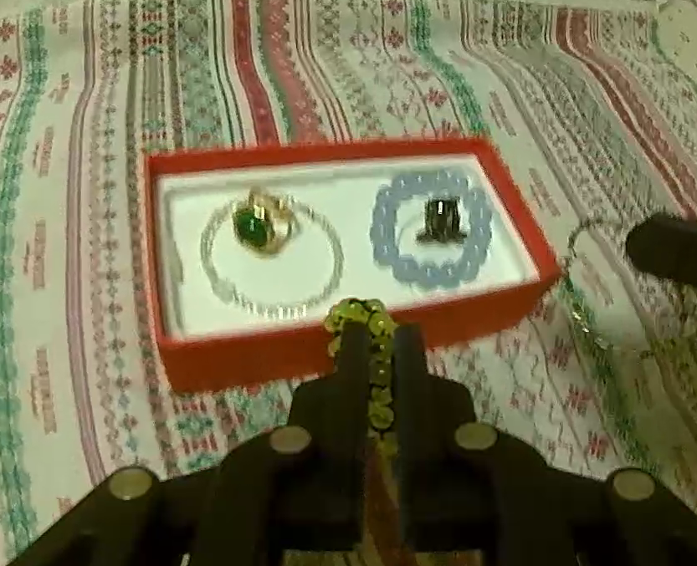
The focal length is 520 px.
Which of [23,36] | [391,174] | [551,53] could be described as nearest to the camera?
[391,174]

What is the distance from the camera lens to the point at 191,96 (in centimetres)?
30.7

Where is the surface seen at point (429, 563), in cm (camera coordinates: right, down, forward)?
(3.3, 12.6, 20.3)

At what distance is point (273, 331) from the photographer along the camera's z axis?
18.5cm

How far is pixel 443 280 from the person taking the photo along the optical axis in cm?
23.6

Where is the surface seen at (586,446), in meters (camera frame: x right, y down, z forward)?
(0.124, 0.091, 0.244)

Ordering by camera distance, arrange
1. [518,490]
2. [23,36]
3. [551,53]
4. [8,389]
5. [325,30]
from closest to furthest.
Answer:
[518,490] → [8,389] → [23,36] → [325,30] → [551,53]

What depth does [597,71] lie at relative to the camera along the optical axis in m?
0.413

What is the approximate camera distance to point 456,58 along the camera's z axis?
390 millimetres

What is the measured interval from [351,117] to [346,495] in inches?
11.17

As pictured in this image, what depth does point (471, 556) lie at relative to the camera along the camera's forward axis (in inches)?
8.16

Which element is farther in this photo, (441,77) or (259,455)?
(441,77)

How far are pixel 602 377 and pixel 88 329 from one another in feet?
0.886

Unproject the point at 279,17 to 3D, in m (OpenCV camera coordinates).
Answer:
(-0.055, -0.201, 0.354)

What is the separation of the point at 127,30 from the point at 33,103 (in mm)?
86

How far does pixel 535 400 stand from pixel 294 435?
0.205 metres

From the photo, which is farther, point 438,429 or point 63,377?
point 63,377

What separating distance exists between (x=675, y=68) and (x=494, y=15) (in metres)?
0.241

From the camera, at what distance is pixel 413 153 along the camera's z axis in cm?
26.1

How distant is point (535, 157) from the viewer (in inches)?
13.48

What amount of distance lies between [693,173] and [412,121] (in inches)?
10.46

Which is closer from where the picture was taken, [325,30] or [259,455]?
[259,455]

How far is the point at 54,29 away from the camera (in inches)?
11.54
